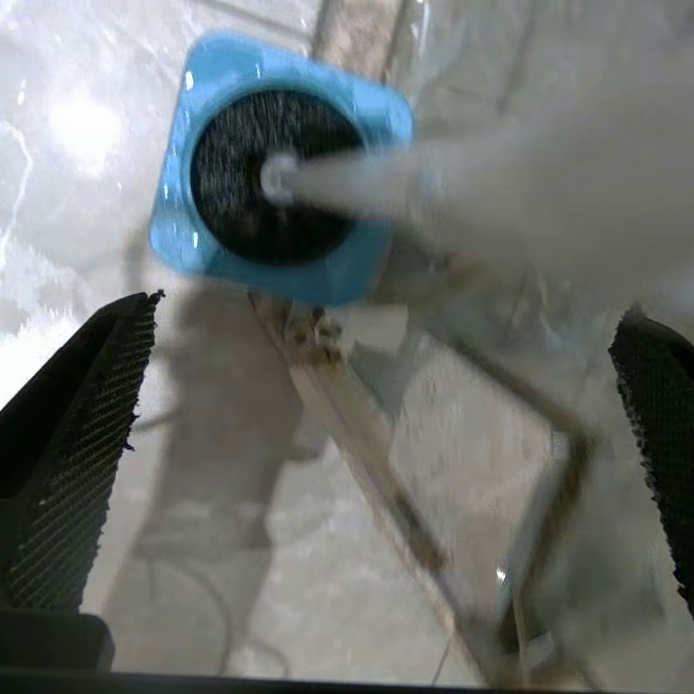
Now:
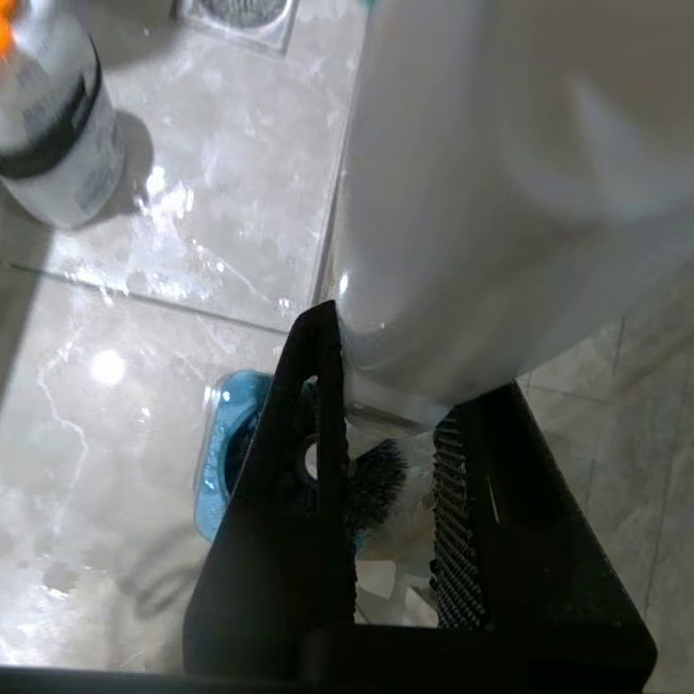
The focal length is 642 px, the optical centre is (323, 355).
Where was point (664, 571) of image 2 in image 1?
out of view
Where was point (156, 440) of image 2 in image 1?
[119, 159]
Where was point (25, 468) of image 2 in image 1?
out of view
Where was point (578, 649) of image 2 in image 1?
on the gripper
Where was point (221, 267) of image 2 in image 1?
out of view
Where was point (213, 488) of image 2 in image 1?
[175, 204]
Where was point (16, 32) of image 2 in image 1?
out of view
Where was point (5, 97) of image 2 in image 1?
out of view
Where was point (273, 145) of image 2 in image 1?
out of view
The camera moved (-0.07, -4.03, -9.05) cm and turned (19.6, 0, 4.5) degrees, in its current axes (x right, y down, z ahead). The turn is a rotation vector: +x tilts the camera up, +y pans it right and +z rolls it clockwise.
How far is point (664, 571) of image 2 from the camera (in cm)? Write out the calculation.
Match in image 1: out of view, so can't triangulate
Estimated depth ≈ 60.3 cm
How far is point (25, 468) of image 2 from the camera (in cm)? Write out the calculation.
Match in image 1: out of view, so can't triangulate
Estimated depth ≈ 51.3 cm
